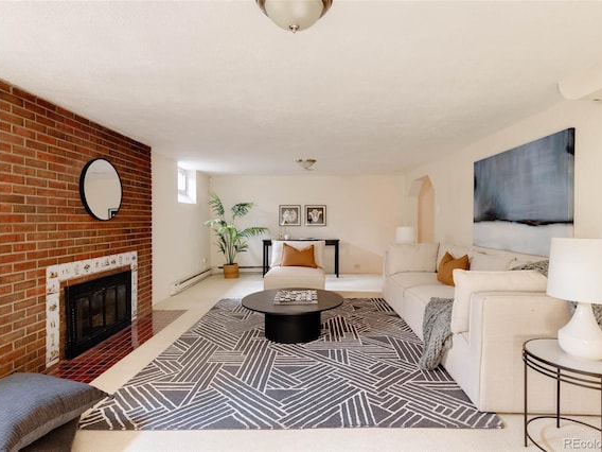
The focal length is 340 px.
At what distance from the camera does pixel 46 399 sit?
1.71 m

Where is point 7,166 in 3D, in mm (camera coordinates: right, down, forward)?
(-2058, -421, 2317)

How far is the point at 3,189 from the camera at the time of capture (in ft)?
7.49

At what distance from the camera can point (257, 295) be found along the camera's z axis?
148 inches

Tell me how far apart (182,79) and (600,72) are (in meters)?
2.59

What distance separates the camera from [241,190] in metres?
7.39

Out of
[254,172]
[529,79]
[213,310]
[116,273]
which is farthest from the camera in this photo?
[254,172]

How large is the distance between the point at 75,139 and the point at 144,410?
7.85 ft

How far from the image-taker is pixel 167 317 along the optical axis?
13.4 feet

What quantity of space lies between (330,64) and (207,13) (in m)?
0.80

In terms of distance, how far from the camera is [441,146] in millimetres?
4463

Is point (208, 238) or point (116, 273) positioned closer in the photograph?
point (116, 273)

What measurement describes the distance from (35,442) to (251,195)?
600 cm

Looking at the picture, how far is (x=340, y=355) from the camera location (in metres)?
2.96

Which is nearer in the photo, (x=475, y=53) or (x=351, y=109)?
(x=475, y=53)

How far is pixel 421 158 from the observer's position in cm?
532

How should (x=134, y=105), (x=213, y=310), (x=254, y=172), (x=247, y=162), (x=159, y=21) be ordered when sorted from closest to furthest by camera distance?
(x=159, y=21), (x=134, y=105), (x=213, y=310), (x=247, y=162), (x=254, y=172)

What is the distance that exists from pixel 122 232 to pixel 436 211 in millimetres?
4589

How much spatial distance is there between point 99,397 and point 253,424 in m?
0.92

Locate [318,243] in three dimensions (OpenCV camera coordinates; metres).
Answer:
(0.29, 0.30, 5.75)

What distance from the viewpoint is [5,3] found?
1.41 m

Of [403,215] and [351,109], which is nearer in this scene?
[351,109]

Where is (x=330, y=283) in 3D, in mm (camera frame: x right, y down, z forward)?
(531, 1061, 6227)
